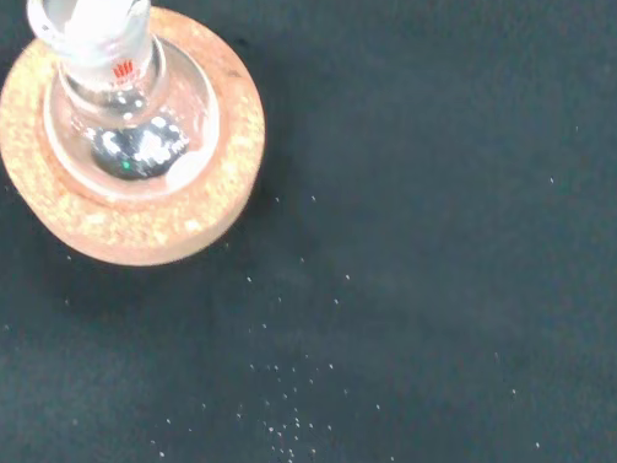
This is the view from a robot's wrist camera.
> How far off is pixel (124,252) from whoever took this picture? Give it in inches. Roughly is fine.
9in
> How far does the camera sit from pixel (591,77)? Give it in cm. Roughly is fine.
29cm
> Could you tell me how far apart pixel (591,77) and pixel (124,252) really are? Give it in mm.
189mm
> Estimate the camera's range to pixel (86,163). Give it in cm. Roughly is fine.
22cm
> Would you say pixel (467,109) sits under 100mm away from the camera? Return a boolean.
false
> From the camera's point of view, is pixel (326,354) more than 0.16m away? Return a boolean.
true
